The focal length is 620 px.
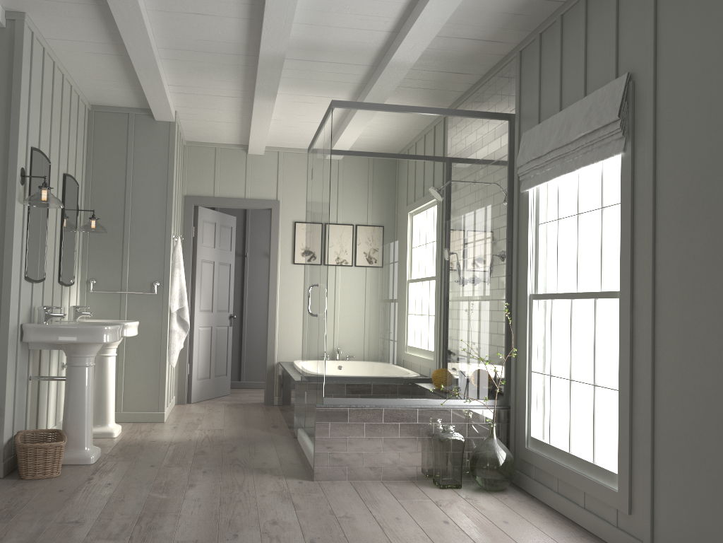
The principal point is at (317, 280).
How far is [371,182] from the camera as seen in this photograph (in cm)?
395

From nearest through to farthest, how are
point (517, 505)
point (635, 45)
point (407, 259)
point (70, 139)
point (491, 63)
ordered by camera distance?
point (635, 45)
point (517, 505)
point (407, 259)
point (491, 63)
point (70, 139)

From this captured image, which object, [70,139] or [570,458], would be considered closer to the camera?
[570,458]

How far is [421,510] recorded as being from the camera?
331 cm

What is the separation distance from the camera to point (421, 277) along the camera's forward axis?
397 cm

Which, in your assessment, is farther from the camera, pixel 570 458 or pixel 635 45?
pixel 570 458

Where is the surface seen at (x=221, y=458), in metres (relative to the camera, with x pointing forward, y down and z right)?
(4.29, 1.22, -0.66)

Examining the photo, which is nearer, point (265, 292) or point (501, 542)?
point (501, 542)

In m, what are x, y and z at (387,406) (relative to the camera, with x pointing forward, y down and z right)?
(3.87, 0.77, 0.43)

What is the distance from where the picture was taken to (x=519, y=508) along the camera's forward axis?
3394 mm

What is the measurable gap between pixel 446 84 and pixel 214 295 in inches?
139

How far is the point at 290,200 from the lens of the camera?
6.78m

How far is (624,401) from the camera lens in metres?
2.82

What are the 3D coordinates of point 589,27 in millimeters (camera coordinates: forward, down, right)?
(3234, -1315, 1408)

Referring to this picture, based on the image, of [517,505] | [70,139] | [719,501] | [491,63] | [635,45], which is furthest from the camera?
[70,139]

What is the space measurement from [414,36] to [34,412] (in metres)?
3.49

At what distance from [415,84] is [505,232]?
4.80ft

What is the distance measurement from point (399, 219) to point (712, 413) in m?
2.10

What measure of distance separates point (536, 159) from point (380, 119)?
3.27 feet

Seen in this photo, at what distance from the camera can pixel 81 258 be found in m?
5.44

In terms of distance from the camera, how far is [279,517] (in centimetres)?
312

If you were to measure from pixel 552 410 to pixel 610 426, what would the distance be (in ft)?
1.76

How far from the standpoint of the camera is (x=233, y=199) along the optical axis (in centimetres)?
668
